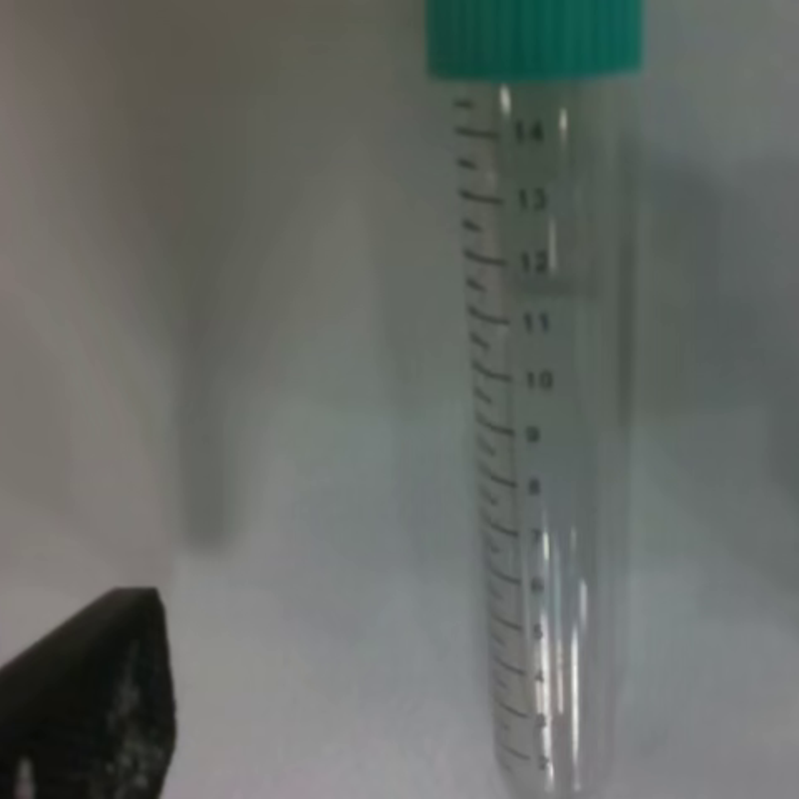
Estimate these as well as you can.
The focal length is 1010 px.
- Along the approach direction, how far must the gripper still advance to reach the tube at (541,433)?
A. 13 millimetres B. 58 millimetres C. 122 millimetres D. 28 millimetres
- D. 28 millimetres
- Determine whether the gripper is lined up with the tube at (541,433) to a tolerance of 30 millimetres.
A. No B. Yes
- B. Yes
